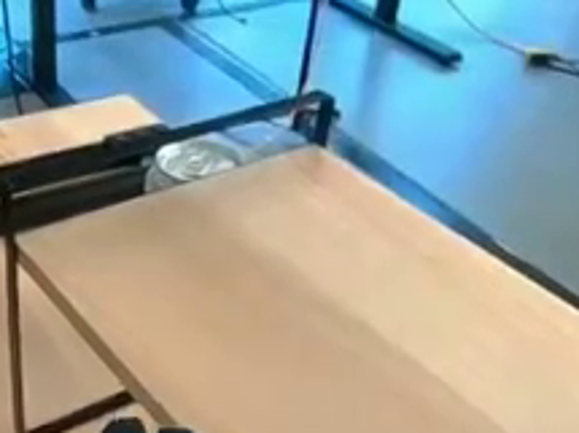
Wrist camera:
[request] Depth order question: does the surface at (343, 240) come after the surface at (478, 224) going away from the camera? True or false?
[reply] False
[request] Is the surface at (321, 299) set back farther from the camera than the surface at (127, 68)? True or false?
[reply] False
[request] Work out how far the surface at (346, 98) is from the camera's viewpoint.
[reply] Along the camera's viewing axis, the surface at (346, 98) is 296 centimetres out.
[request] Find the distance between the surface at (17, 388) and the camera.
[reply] The picture puts the surface at (17, 388) at a depth of 48 centimetres.
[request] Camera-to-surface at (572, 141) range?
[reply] From the lens, the surface at (572, 141) is about 286 centimetres away.
